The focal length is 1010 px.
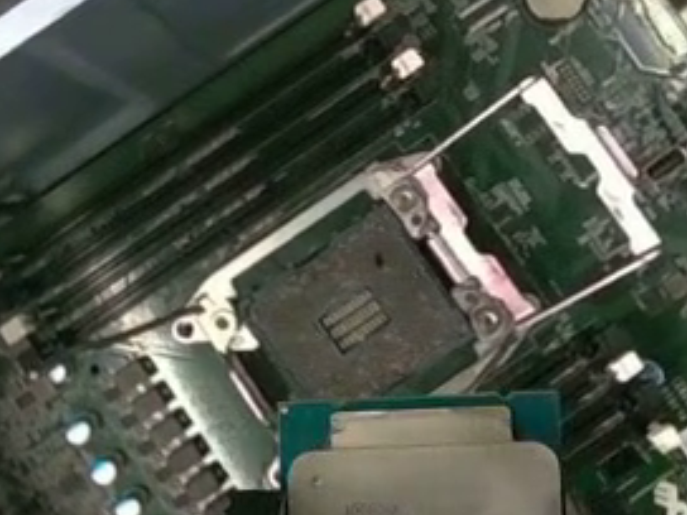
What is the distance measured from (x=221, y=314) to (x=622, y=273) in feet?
0.42

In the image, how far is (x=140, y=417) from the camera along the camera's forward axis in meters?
0.33

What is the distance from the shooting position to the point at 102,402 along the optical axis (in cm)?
33.1

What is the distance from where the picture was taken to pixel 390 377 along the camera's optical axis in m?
0.32

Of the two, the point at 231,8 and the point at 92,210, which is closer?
the point at 231,8

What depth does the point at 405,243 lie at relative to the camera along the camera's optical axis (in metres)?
0.32

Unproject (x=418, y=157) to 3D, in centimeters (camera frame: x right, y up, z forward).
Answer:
(2.4, 3.2, 32.0)

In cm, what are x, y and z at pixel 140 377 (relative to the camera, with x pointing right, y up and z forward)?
(-6.4, -3.7, 32.6)

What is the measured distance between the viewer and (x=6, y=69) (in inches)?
8.60

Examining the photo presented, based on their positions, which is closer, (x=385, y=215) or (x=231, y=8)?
(x=231, y=8)

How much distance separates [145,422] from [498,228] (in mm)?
129

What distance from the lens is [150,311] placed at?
1.080 feet

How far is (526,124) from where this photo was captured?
0.32 m

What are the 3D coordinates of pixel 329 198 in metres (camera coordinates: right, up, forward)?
(-0.004, 0.020, 0.324)

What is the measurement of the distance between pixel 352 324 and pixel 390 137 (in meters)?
0.06

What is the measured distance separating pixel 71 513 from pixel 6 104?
149mm

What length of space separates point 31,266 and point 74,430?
2.12 inches

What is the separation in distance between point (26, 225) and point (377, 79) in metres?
0.12

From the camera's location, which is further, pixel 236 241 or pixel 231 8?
pixel 236 241

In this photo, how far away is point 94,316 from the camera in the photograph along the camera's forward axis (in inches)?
12.86

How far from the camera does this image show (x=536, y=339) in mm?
324
